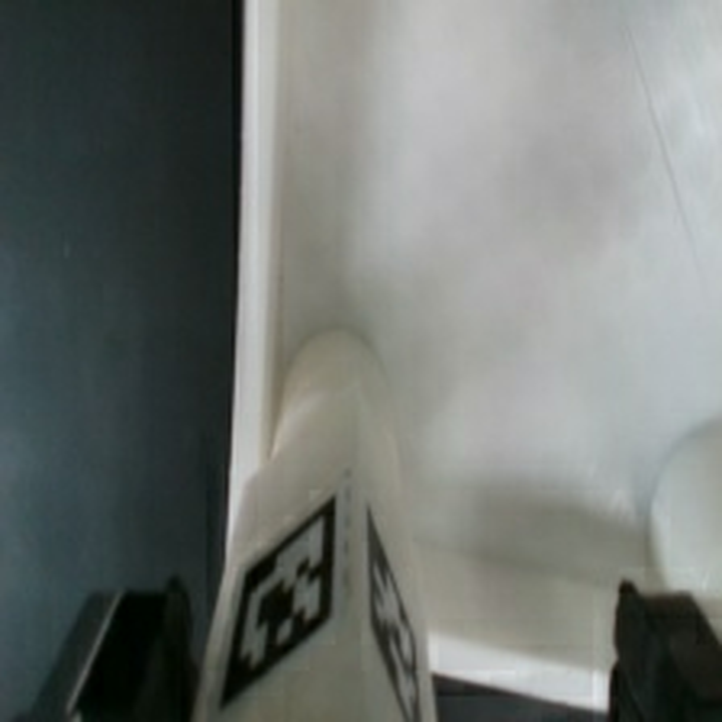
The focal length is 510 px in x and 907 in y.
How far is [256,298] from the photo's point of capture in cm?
11.1

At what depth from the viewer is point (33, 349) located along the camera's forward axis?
14.5cm

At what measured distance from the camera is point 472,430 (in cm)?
14.9

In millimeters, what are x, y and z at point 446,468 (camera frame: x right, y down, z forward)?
(24, 19, 151)

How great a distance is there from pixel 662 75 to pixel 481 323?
0.188ft

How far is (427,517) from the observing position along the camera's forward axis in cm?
15.3

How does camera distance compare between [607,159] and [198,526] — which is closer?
[607,159]

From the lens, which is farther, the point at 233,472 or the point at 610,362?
the point at 610,362

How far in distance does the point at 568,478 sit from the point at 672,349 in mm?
35

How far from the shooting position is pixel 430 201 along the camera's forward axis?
13.5 cm

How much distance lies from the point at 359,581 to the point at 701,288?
120 mm

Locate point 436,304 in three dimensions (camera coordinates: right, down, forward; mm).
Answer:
(20, -8, 141)

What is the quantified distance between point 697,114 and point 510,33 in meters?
0.052

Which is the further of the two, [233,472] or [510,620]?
[510,620]

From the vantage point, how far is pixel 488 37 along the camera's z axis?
12.8cm

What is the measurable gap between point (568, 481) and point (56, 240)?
15.1cm

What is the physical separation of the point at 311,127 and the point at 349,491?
62mm

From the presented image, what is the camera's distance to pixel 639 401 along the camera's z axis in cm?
14.8

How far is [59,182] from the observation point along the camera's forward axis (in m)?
0.136

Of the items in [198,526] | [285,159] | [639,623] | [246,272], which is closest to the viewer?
[639,623]

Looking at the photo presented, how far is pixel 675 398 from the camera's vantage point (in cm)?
14.9

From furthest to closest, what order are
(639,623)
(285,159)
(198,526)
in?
(198,526) > (285,159) > (639,623)

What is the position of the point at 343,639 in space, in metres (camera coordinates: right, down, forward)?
(-0.003, 0.022, 0.069)
